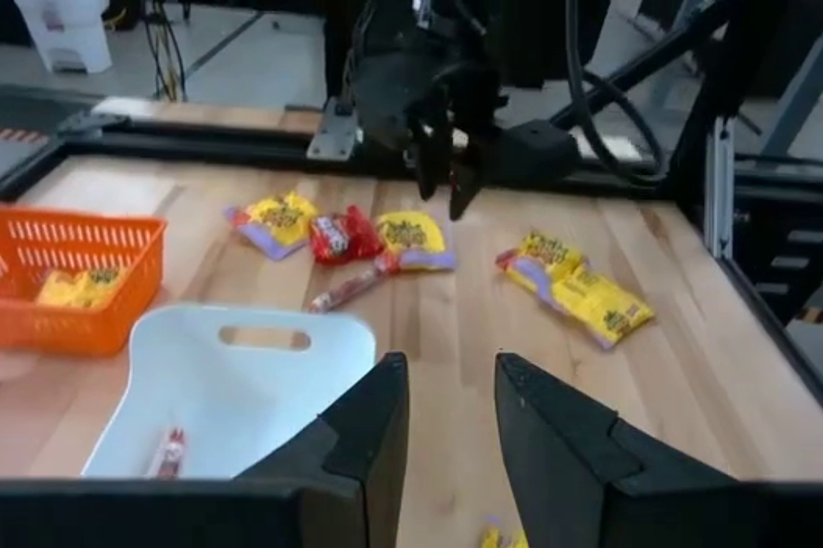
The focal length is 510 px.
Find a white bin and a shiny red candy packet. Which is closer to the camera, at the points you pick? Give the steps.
White bin: at (64, 22), depth: about 294.2 cm
Shiny red candy packet: at (345, 241), depth: about 46.9 cm
Depths: 46.9 < 294.2
Closer: shiny red candy packet
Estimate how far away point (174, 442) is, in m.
0.304
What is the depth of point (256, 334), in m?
0.322
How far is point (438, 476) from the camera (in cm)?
31.5
